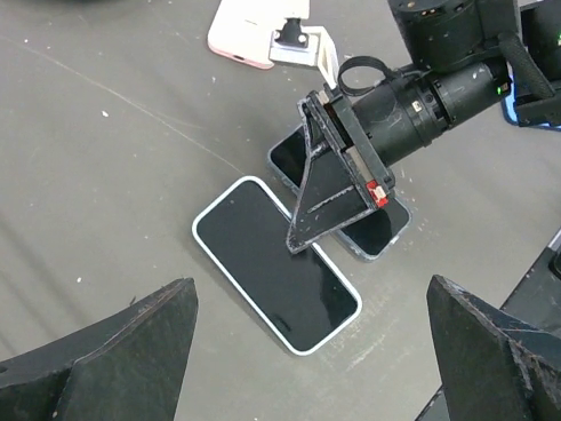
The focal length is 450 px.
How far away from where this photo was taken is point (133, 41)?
473 millimetres

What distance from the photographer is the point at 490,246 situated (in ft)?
1.520

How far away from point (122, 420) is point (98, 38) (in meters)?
0.457

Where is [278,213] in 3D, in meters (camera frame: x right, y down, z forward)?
(-0.002, 0.003, 0.419)

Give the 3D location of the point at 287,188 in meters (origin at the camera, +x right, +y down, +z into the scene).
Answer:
(0.007, -0.022, 0.443)

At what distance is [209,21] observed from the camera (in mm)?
503

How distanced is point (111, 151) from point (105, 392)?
369 millimetres

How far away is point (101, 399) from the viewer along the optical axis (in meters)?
0.084

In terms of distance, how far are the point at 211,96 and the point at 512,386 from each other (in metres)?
0.429

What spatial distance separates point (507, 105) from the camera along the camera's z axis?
53.7 centimetres

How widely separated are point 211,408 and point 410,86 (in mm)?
291

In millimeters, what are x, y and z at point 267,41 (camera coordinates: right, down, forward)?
(-13, -183, 495)

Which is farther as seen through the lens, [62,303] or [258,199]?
[258,199]

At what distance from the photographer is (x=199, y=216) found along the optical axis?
15.89 inches

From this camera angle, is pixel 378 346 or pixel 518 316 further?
pixel 518 316

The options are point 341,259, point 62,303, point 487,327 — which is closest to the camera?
point 487,327

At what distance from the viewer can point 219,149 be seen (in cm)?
44.5

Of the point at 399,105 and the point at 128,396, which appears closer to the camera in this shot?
the point at 128,396

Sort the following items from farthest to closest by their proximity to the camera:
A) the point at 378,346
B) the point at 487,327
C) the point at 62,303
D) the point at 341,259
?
the point at 341,259
the point at 378,346
the point at 62,303
the point at 487,327

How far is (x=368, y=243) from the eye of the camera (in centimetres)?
42.7

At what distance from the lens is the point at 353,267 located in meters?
0.424

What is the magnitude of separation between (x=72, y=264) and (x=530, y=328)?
364 millimetres

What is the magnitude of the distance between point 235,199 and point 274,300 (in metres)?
0.099
